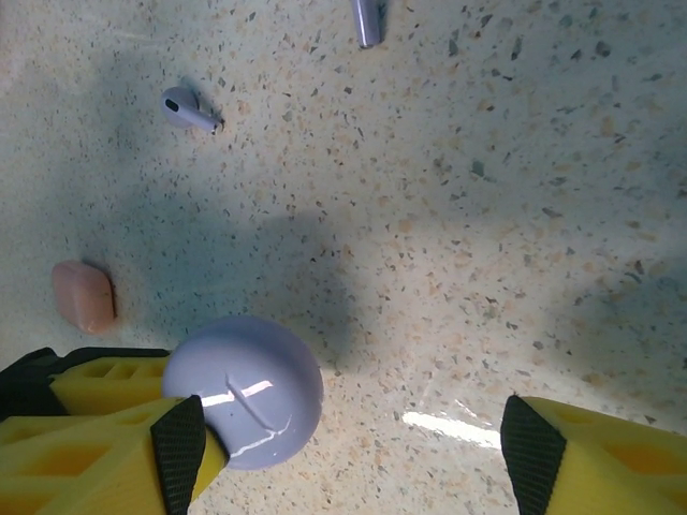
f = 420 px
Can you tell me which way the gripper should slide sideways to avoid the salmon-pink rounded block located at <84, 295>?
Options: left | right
right
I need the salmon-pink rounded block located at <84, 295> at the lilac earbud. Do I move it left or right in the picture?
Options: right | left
right
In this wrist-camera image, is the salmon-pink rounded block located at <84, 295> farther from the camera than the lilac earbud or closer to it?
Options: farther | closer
farther
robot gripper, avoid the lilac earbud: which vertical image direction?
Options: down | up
down
